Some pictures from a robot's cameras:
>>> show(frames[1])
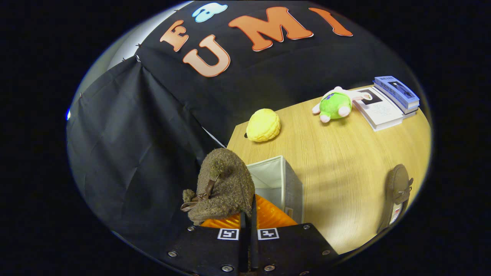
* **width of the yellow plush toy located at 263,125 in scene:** 0.143 m
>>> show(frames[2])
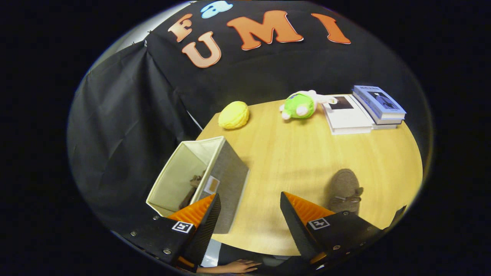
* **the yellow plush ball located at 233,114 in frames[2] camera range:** 0.569 m
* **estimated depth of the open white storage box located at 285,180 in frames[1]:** 0.195 m
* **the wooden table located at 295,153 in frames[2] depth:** 0.388 m
